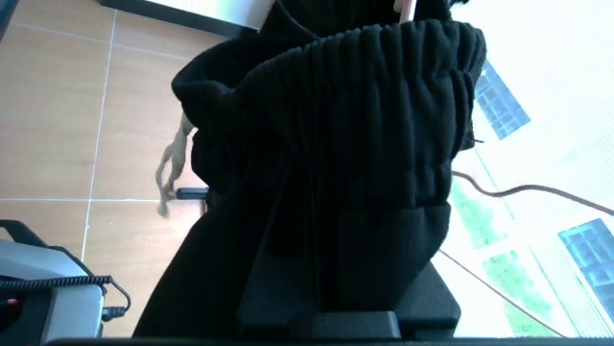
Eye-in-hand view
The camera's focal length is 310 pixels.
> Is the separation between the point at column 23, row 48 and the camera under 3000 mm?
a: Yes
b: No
a
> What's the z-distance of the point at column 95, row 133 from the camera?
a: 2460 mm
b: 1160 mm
b
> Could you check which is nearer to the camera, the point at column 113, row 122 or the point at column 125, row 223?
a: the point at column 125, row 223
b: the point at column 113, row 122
a
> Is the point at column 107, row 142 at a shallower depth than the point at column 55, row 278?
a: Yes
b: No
b
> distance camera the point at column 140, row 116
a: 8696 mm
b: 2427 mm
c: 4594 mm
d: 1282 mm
d
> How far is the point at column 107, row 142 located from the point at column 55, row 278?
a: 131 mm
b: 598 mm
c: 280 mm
b
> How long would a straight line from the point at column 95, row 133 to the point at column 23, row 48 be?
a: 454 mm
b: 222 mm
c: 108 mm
a
